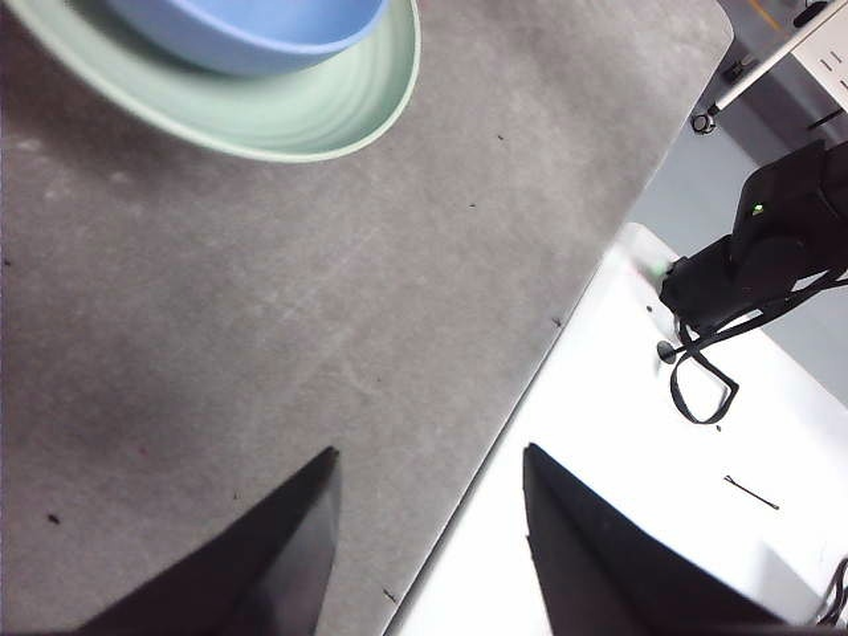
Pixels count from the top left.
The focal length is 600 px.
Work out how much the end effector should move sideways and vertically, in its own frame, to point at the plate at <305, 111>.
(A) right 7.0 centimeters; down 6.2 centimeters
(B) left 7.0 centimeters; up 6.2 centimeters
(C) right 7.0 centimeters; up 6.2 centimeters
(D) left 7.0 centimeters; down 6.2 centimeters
(B) left 7.0 centimeters; up 6.2 centimeters
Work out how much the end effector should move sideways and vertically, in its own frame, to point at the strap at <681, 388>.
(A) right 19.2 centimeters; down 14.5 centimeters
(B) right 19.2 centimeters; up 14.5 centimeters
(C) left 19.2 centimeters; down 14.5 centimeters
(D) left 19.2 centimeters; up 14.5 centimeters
(A) right 19.2 centimeters; down 14.5 centimeters
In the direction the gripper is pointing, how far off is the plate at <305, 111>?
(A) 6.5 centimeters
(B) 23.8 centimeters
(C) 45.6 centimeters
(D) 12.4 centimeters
(B) 23.8 centimeters
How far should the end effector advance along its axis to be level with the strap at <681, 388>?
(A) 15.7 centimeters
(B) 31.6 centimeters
(B) 31.6 centimeters
